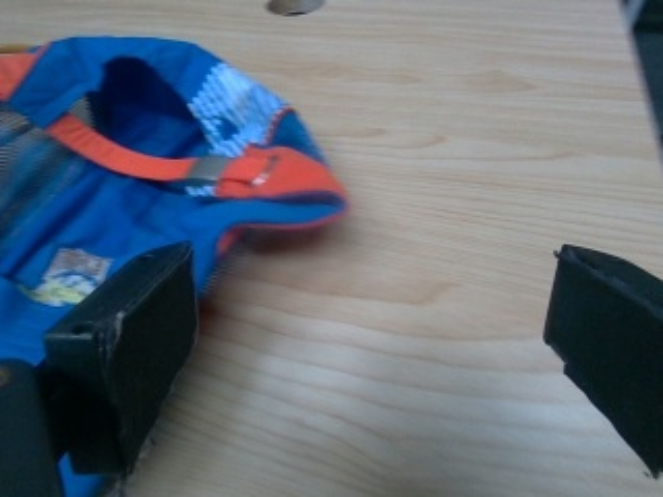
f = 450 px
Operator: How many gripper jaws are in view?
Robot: Two jaws are in view.
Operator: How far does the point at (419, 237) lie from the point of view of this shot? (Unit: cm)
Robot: 20.1
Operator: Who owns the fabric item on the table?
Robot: Can't tell from a photo.
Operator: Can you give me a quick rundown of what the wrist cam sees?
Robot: A light wood-grain tabletop with a crumpled blue fabric item with orange trim on the left. Two black gripper jaws come in from the left and right edges, open with nothing clamped between them. The fabric looks a bit blurry.
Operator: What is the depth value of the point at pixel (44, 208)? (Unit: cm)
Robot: 21.8
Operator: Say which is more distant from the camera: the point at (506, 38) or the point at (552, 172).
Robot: point at (506, 38)
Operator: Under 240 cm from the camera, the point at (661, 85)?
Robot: yes
